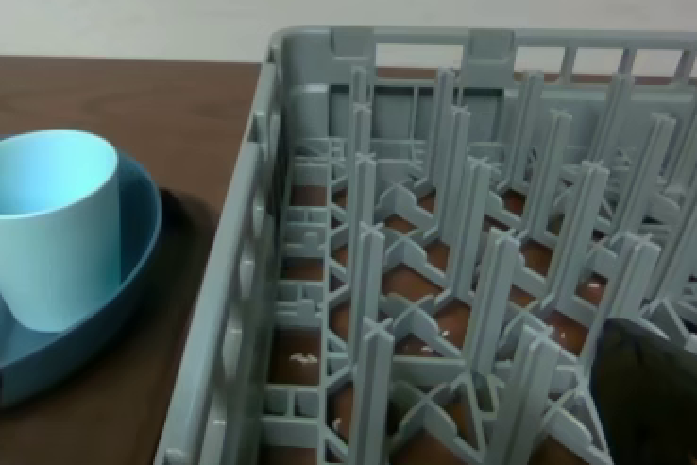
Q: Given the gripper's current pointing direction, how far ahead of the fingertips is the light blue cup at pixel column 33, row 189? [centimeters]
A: 20.6 cm
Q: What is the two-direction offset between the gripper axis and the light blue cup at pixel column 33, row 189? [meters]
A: 0.130 m left, 0.078 m down
